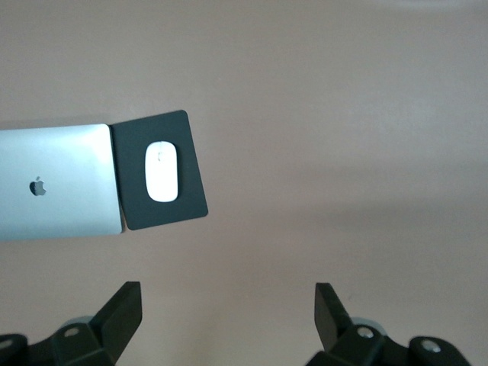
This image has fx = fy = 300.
If I wanted my jaws lined up with the white mouse, how far would I slide sideways?
a. 14.6cm right
b. 14.6cm left
=> b. 14.6cm left
How much more forward travel do the fingers need to be level with the white mouse?
a. 25.3cm
b. 90.2cm
c. 38.7cm
d. 59.1cm
=> c. 38.7cm
Say whether I should move up or down, in my camera's view, to point at the white mouse.
a. up
b. down
=> a. up
